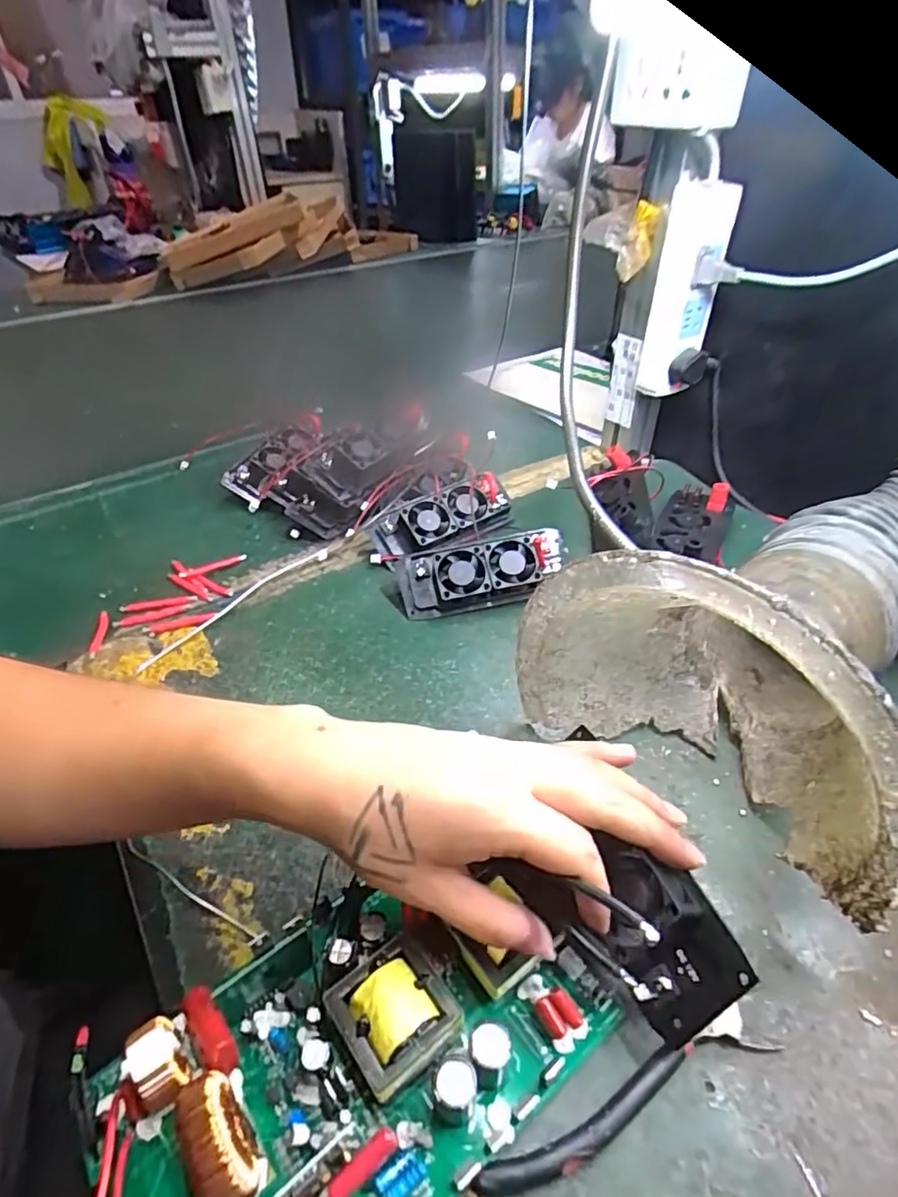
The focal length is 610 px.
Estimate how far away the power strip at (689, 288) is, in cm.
55.0
